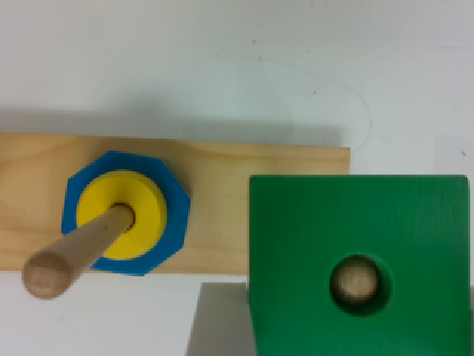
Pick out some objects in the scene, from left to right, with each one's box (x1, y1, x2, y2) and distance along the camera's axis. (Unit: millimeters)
- wooden peg board: [0, 134, 350, 274]; 285 mm
- blue octagonal block: [61, 151, 190, 276]; 259 mm
- yellow round disc: [76, 171, 167, 260]; 239 mm

